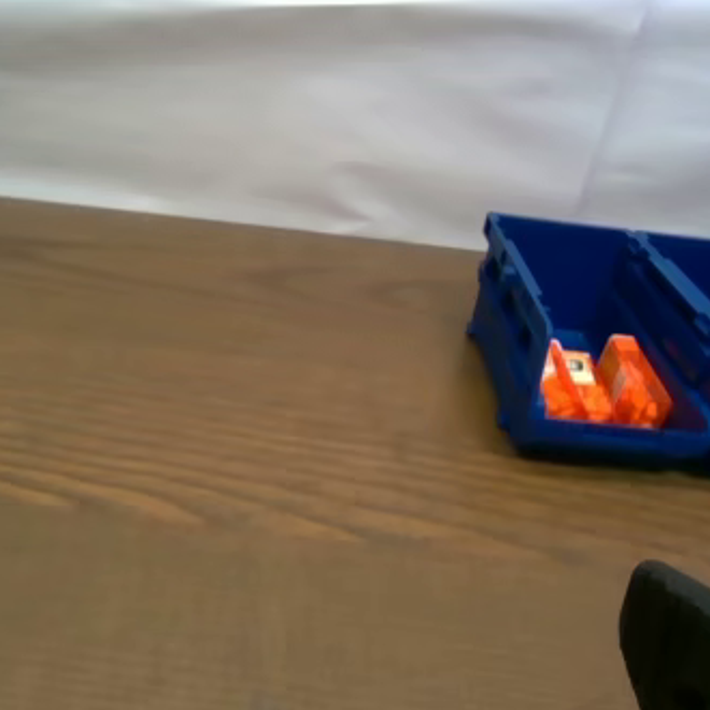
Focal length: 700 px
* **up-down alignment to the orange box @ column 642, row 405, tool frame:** 120 millimeters down
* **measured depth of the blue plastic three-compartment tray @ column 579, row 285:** 472 millimeters
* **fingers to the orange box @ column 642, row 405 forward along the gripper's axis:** 258 millimeters
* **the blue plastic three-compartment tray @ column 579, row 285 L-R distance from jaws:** 185 millimeters right
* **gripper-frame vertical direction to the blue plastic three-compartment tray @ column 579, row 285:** down
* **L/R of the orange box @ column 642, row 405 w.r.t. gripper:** right
